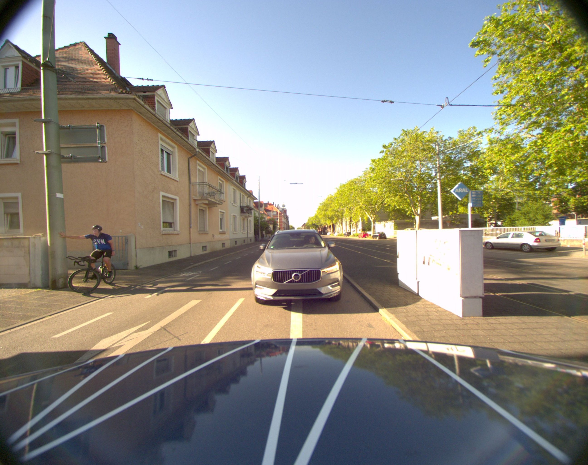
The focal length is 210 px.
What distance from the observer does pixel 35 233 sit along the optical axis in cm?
927

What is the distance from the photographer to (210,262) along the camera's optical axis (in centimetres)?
1238

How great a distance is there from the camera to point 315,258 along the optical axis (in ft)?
15.5

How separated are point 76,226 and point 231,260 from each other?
24.2 feet

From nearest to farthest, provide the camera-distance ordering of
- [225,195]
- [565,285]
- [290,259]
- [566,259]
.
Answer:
[290,259], [565,285], [566,259], [225,195]

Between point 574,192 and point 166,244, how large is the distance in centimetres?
7241

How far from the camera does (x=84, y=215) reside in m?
9.22

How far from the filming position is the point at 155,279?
8179mm

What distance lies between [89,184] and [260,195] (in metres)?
30.1

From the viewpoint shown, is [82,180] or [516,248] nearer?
[82,180]

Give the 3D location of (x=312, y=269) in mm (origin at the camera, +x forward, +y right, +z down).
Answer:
(4024, 341, 676)

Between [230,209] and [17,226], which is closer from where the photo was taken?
[17,226]

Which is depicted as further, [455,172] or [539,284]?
[455,172]

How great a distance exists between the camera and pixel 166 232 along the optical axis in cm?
1186

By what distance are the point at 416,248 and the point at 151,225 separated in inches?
452

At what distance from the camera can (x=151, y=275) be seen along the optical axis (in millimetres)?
8746

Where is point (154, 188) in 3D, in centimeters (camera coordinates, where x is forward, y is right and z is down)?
(1062, -724, -237)

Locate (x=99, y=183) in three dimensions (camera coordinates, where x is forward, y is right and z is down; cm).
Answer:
(917, -869, -226)

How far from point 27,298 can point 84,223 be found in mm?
5000

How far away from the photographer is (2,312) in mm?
4602

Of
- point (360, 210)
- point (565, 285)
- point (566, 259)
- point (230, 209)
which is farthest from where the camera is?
point (360, 210)

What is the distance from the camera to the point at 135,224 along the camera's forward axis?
30.7ft

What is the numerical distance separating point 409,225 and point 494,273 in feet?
133
